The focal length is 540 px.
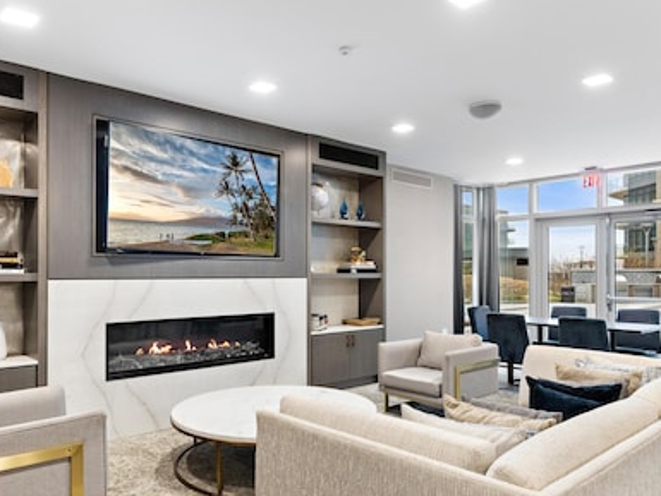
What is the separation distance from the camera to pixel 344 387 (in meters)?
5.83

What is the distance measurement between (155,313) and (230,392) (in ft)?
3.27

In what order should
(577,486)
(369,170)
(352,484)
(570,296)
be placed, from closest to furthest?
1. (577,486)
2. (352,484)
3. (369,170)
4. (570,296)

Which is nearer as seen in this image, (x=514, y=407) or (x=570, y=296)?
(x=514, y=407)

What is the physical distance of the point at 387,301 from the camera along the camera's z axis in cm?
670

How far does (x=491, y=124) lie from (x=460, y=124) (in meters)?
0.29

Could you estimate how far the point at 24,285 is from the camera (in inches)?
153

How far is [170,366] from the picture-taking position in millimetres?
4390

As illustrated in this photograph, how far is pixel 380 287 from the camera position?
6333 millimetres

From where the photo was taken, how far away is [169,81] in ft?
13.3

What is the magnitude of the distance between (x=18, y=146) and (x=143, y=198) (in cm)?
96

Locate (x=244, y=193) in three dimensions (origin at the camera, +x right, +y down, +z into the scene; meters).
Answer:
(-0.80, -0.50, 4.95)

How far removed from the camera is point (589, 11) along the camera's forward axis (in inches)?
119

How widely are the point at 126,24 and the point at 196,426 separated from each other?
2.34 meters

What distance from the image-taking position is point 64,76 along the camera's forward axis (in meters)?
3.91

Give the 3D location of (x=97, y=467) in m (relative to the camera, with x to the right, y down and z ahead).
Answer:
(-1.08, 1.02, 2.41)

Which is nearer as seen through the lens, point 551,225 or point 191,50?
point 191,50

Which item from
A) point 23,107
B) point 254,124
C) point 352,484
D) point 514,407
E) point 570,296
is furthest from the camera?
point 570,296

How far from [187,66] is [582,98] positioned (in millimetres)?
3096

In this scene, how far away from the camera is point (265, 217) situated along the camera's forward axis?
5.11m

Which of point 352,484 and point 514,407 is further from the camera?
point 514,407

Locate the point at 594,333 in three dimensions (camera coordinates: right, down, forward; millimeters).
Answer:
(2631, 867, 5465)

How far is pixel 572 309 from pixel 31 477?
22.2 feet
